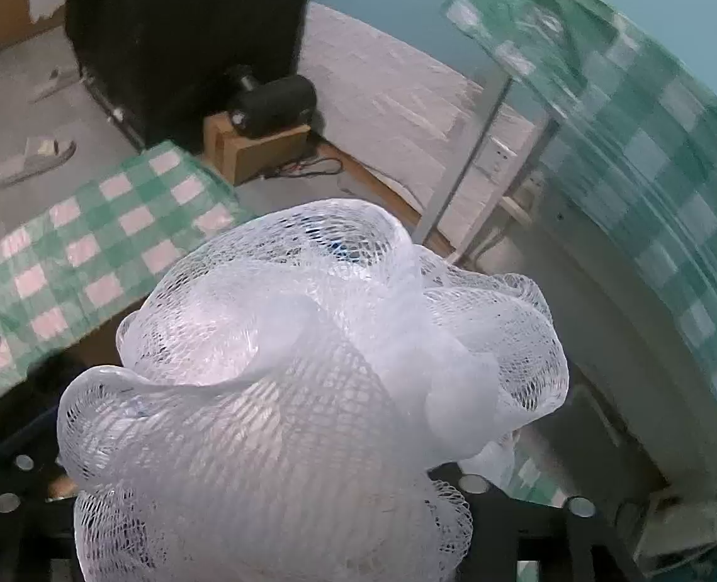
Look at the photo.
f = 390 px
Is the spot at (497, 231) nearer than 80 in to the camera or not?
Yes
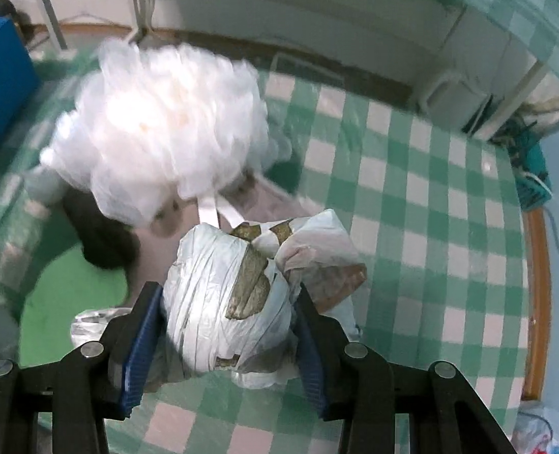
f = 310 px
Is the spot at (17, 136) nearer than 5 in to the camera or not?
No
